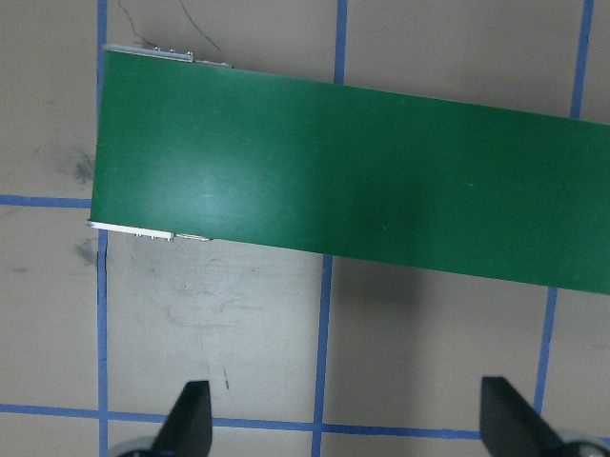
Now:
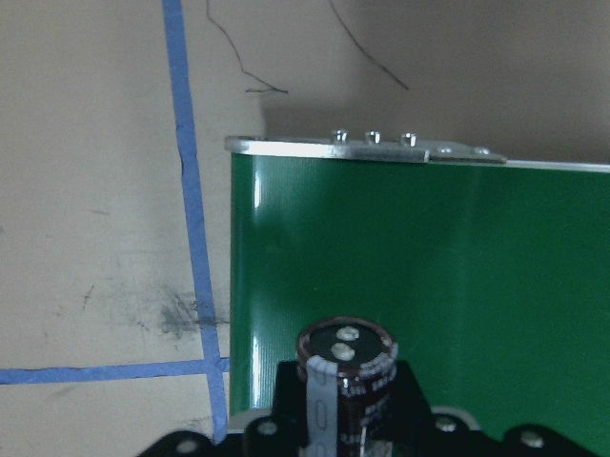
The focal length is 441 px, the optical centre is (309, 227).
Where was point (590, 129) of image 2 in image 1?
[320, 79]
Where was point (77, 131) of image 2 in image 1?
[45, 57]
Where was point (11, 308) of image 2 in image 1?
out of view
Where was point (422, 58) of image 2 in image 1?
[228, 34]
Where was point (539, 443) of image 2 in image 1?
on the gripper
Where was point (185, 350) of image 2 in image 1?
[87, 191]
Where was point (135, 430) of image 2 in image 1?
[52, 243]
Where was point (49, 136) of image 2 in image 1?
[30, 58]
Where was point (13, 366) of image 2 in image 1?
out of view
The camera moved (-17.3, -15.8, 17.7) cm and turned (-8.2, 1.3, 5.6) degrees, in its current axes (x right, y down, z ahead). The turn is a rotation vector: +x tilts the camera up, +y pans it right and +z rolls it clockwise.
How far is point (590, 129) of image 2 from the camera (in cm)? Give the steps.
Match in image 1: (320, 79)
Lens distortion: small
With the camera's turn undone = (320, 79) rotated by (8.2, -1.3, -5.6) degrees = (292, 5)
Disparity in x = 292 − 590 = -298 px
Pixels from centre = 292 − 309 = -17 px
Depth = (focal length × move right − pixels from centre × move ahead) ÷ disparity = (441 × (-17.3) − (-17) × 17.7) ÷ (-298) = (-7629.3 − (-300.9)) ÷ (-298) = -7328.4 ÷ (-298) = 24.6 cm
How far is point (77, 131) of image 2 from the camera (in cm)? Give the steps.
Match in image 1: (45, 57)
Lens distortion: small
With the camera's turn undone = (45, 57) rotated by (8.2, -1.3, -5.6) degrees = (-7, 7)
Disparity in y = 7 − 131 = -124 px
Pixels from centre = 7 − 227 = -220 px
Depth = (focal length × move down − pixels from centre × move ahead) ÷ disparity = (441 × (-15.8) − (-220) × 17.7) ÷ (-124) = (-6967.8 − (-3894)) ÷ (-124) = -3073.8 ÷ (-124) = 24.8 cm
